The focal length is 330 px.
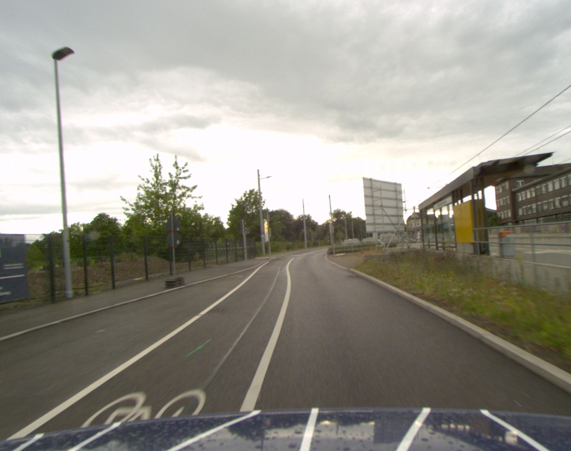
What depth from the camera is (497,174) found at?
1079 centimetres

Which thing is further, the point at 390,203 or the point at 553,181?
the point at 553,181

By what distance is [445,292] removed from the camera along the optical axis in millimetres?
7160

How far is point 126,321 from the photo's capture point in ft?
26.3

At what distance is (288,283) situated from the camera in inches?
522

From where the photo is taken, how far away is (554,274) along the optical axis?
20.4 feet

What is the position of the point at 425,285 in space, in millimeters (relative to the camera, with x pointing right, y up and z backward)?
(4033, -1726, -9040)

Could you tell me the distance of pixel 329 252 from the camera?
3724 cm

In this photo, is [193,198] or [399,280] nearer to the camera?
[399,280]

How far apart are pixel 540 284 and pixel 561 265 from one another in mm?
1484

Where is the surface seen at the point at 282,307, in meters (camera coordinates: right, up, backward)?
(-0.05, -2.13, -8.46)

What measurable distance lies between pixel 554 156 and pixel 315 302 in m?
8.80

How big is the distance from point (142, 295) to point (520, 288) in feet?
38.0

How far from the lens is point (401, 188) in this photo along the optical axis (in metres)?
19.8

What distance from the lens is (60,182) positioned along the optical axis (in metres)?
11.6

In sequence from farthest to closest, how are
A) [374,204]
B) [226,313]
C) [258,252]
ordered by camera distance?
[258,252] → [374,204] → [226,313]

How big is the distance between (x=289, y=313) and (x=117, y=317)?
4.34m

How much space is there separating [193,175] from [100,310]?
34044 millimetres

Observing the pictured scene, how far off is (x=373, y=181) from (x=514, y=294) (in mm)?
11930

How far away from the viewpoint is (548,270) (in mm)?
6603

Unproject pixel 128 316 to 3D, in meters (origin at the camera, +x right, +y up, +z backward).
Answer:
(-3.92, -2.33, -8.69)

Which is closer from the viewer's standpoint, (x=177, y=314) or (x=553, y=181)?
(x=177, y=314)

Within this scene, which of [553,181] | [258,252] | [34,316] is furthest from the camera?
[553,181]
